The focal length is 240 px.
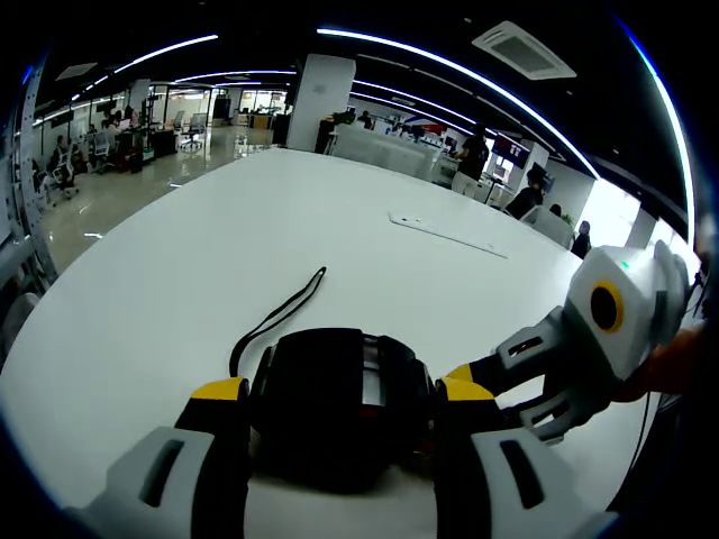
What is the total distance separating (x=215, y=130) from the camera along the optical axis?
4.180m

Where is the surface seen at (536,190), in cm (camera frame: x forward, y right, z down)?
(219.4, 234.1, -104.3)

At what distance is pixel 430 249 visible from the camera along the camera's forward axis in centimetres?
38.1

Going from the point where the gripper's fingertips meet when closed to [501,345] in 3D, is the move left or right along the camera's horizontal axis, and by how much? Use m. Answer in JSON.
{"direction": "right", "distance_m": 0.102}

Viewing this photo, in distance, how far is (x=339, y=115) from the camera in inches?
114.06

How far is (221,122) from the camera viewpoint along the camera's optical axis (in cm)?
438.4

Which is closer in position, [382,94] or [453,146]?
[382,94]

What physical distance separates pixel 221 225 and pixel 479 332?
360 mm

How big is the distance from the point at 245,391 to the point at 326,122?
4948 millimetres

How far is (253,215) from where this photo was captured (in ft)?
1.095

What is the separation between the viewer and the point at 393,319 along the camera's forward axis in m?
0.228

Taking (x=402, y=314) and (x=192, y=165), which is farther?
(x=192, y=165)

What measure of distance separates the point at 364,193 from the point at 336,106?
4.918 metres

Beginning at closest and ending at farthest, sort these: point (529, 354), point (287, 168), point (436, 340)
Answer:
1. point (529, 354)
2. point (436, 340)
3. point (287, 168)

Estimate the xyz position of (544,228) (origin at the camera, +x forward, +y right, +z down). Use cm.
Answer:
(113.1, 123.5, -28.2)

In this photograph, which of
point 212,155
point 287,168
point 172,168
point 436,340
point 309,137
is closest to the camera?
point 436,340

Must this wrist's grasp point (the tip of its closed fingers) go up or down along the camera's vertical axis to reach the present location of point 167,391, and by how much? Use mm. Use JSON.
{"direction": "down", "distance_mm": 24}

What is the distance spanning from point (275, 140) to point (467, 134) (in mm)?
4870

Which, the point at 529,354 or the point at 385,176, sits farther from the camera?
the point at 385,176

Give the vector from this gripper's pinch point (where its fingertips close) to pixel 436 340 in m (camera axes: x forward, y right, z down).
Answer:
(0.100, 0.079, 0.009)

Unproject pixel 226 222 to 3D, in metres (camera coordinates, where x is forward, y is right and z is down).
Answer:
(0.300, -0.179, -0.071)

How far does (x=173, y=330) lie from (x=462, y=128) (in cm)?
687.2

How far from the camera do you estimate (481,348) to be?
0.714 ft

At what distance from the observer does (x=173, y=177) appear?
2.277 meters

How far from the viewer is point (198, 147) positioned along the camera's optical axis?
3.702 metres

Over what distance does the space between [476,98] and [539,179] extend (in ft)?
9.238

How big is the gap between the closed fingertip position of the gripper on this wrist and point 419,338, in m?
0.116
